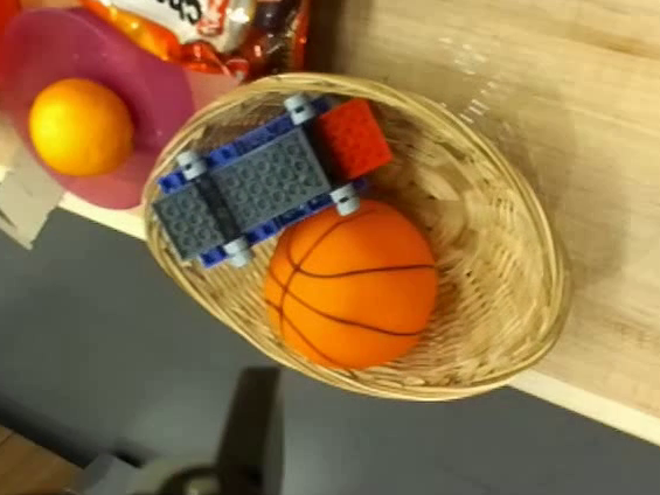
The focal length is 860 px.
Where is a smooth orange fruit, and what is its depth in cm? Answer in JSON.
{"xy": [78, 126], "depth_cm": 47.6}
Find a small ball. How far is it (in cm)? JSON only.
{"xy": [353, 283], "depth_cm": 39.5}
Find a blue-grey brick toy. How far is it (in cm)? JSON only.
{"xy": [261, 190], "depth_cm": 39.3}
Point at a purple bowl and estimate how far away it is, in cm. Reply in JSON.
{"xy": [154, 91], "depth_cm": 46.9}
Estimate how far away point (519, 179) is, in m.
0.343
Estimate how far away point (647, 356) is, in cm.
43.4
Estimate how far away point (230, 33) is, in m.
0.403
